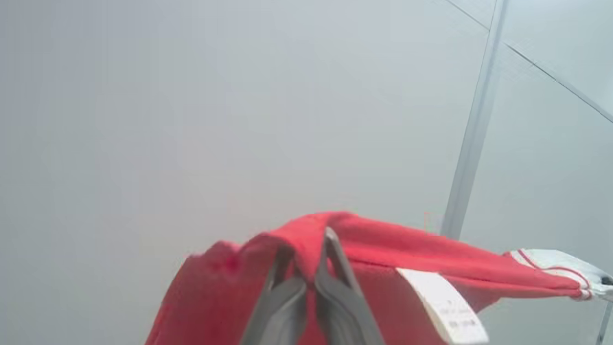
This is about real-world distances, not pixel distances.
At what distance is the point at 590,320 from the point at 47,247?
1591 millimetres

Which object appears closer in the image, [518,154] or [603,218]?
[518,154]

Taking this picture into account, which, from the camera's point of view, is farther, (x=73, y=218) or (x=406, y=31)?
(x=406, y=31)

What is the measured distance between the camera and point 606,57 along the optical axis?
999 millimetres

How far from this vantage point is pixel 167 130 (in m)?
0.51

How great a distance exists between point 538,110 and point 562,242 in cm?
44.1

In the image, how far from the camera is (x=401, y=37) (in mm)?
697

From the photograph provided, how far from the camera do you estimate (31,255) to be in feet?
1.42

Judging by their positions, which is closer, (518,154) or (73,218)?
(73,218)

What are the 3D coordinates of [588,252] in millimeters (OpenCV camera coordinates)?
(968, 270, 1081)

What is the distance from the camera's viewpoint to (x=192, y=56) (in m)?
0.52

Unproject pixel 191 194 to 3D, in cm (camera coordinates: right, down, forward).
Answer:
(-17.8, 3.5, 52.4)

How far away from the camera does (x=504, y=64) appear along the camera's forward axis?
825 millimetres

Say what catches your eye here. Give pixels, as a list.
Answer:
- garment (204, 334)

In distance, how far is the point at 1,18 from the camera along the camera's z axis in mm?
415

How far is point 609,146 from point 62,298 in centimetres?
151.6

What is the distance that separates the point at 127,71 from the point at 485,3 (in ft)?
2.51

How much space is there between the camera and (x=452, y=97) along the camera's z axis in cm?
76.6
